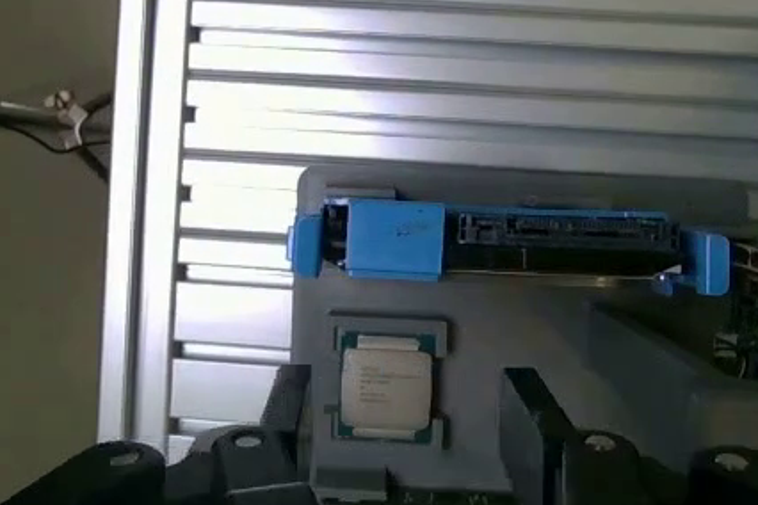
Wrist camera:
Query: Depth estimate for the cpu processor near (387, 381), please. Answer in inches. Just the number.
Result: 12.6
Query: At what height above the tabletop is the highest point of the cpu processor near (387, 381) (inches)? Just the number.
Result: 0.9
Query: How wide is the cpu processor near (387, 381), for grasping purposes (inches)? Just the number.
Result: 1.7
